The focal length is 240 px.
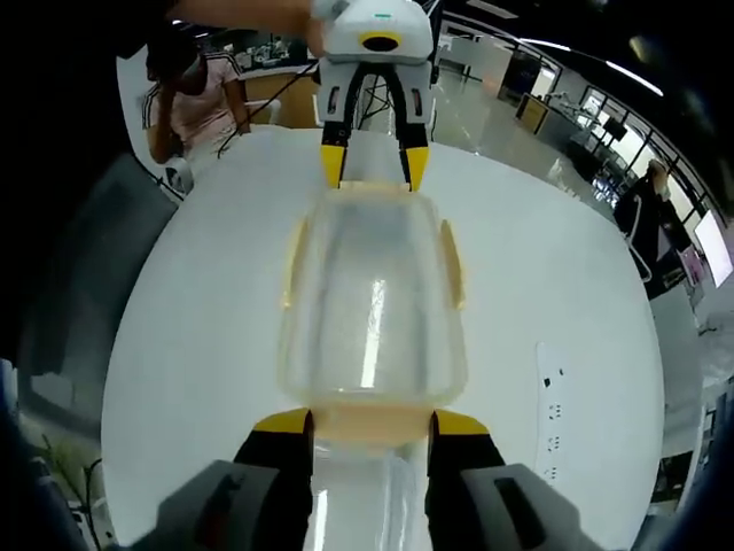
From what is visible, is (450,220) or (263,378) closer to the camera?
(263,378)

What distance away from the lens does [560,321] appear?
0.267m

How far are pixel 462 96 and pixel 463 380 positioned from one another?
503.6 cm

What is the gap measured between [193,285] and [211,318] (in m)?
0.060

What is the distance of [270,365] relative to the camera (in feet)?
0.701

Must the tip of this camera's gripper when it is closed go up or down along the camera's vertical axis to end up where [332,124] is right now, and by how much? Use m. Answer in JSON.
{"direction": "up", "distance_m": 0.195}

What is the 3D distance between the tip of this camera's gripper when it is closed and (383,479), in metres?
0.122

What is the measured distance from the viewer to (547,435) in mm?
193

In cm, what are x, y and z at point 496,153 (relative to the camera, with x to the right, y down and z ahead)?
(138.6, -155.3, 203.7)

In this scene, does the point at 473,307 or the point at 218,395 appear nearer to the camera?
the point at 218,395

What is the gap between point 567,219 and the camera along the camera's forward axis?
1.305 feet

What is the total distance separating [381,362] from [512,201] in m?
0.394

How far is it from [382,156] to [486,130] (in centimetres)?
315.8

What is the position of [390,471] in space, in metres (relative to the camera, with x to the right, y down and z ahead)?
(0.019, 0.161, 0.178)

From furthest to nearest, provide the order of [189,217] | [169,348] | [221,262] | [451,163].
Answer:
1. [451,163]
2. [189,217]
3. [221,262]
4. [169,348]

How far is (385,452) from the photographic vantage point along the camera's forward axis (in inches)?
7.33

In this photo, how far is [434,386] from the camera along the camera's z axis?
0.695 ft

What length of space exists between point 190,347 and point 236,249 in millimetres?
134

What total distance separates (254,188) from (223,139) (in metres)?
0.688

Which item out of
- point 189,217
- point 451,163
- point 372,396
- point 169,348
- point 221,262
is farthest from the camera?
point 451,163

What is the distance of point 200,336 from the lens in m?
0.216

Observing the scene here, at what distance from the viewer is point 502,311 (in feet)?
0.871

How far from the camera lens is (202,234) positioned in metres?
0.279

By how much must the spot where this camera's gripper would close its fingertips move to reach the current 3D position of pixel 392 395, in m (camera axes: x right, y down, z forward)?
(0.007, 0.024, 0.051)

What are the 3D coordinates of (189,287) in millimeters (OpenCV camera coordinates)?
(-223, -10, 240)

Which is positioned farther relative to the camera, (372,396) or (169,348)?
(169,348)

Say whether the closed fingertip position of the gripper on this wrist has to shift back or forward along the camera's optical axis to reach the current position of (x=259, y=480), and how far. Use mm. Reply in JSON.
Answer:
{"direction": "back", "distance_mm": 80}
